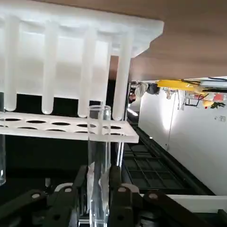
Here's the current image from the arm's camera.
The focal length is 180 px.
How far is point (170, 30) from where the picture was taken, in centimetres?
about 14.4cm

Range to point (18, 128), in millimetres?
about 156mm

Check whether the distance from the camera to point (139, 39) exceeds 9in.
no

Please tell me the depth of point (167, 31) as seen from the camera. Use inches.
about 5.8in

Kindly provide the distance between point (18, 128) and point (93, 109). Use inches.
about 2.8in

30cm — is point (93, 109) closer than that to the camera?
yes

